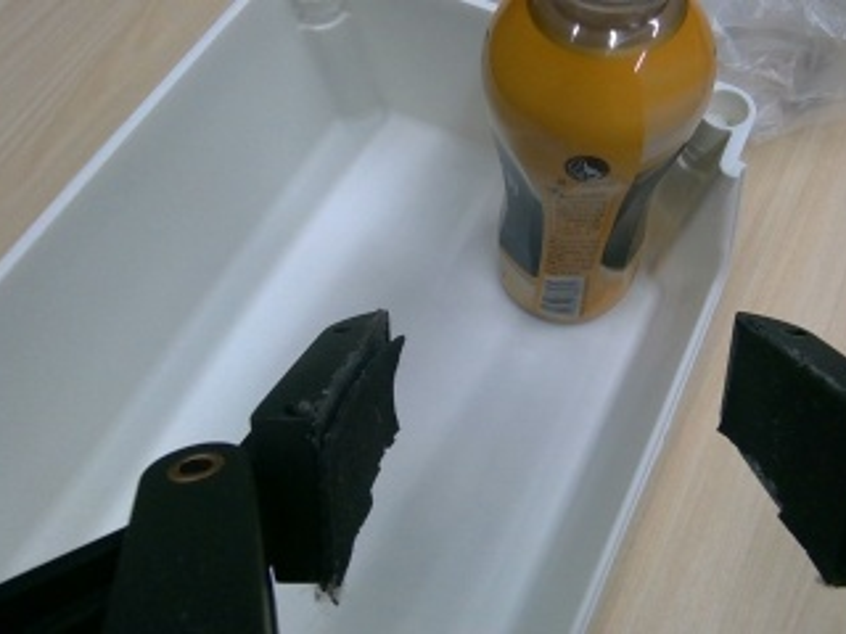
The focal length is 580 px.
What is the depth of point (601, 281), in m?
0.218
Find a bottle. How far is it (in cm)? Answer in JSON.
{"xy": [598, 146], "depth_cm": 13.8}
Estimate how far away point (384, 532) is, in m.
0.224
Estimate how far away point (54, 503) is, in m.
0.224
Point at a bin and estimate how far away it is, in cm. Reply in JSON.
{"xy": [146, 278], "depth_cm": 22.4}
